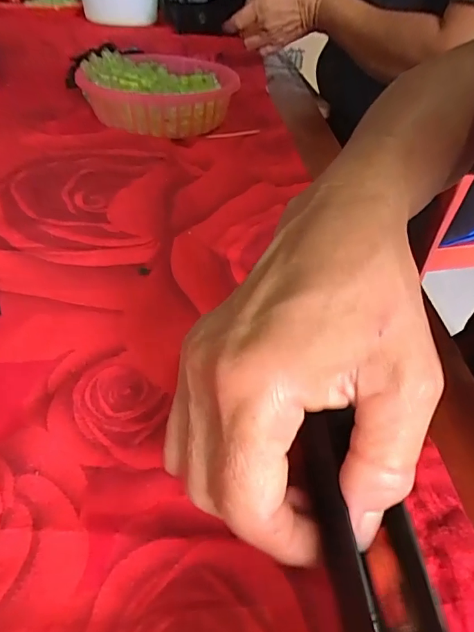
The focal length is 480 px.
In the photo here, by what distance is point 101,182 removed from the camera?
421 mm

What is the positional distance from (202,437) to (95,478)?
0.225ft

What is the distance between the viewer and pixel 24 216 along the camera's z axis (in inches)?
14.38

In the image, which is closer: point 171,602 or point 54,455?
point 171,602

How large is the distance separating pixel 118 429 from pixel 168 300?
0.097m

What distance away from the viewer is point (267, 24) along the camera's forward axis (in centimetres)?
67.6

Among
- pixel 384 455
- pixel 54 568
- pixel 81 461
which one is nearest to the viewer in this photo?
pixel 384 455

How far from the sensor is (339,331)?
149 millimetres

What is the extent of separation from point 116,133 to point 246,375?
42.3cm

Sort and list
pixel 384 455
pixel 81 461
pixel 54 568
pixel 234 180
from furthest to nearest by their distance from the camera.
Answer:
pixel 234 180 > pixel 81 461 > pixel 54 568 > pixel 384 455

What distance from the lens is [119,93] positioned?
0.471m

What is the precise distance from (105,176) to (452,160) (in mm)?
289

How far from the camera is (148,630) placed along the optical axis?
0.512 ft

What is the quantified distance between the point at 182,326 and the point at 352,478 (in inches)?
5.75

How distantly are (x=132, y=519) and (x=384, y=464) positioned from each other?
0.101 meters

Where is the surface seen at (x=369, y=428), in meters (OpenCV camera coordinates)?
(0.043, 0.037, 0.152)

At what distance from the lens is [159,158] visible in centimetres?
45.3

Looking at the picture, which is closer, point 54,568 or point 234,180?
point 54,568

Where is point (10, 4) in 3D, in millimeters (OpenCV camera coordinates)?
(-420, -576, 935)

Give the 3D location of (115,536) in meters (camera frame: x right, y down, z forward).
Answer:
(-0.046, 0.084, 0.178)

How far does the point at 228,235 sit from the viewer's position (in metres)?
0.366

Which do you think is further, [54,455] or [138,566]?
[54,455]

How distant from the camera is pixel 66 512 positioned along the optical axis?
0.614 ft
